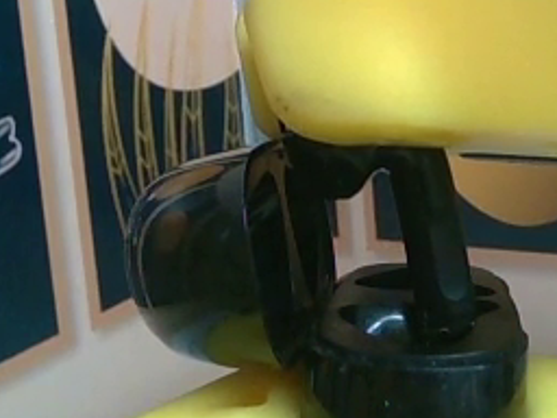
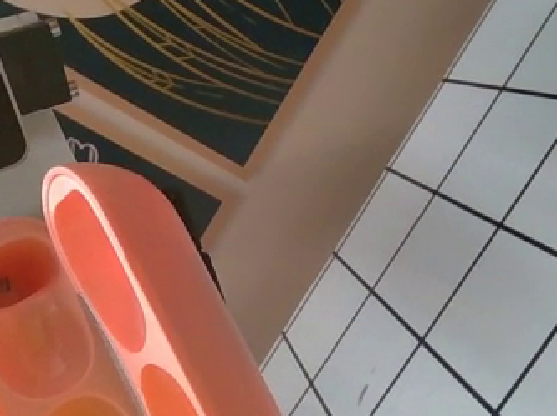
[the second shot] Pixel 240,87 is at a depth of 0.688 m.
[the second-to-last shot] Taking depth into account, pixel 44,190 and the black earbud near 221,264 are 0.609 m apart.
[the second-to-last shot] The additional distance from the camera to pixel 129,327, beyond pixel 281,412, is 0.673 m.
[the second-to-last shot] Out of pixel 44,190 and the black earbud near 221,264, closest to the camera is the black earbud near 221,264.
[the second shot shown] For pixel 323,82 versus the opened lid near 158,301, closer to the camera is the opened lid near 158,301.
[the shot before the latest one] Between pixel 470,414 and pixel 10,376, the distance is 0.630 m.
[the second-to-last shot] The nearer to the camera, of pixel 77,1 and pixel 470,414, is pixel 470,414.
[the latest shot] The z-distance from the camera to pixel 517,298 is 0.429 m.
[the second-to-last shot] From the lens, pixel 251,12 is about 0.075 m away.
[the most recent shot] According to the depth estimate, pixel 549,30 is 0.545 m from the camera.
